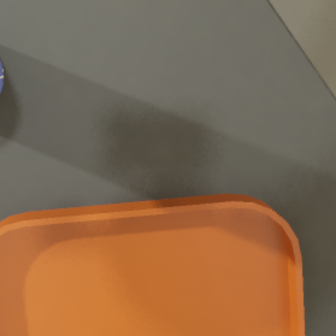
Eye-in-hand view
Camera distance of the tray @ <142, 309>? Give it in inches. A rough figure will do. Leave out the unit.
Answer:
15
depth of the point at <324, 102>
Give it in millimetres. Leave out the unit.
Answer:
357
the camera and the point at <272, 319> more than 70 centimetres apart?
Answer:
no
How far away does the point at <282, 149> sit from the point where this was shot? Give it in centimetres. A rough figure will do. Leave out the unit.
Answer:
36
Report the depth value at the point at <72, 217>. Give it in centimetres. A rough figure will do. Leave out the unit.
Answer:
33
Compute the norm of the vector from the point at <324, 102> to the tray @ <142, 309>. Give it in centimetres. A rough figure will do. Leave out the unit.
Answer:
18
